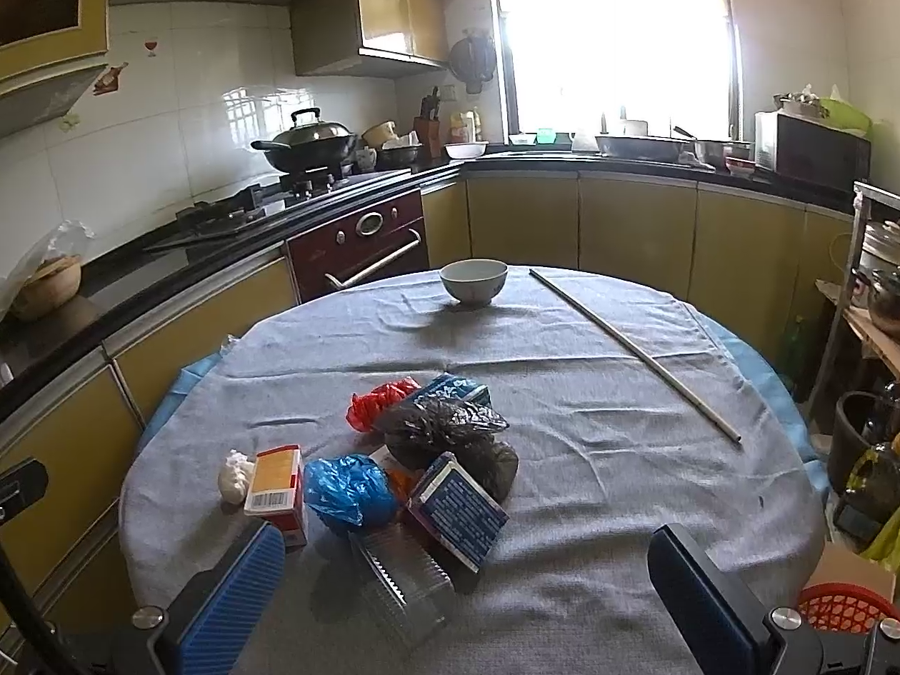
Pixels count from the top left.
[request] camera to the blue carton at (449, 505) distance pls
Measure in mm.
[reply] Maybe 303 mm.
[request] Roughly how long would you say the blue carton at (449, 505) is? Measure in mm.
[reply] About 73 mm, I think.
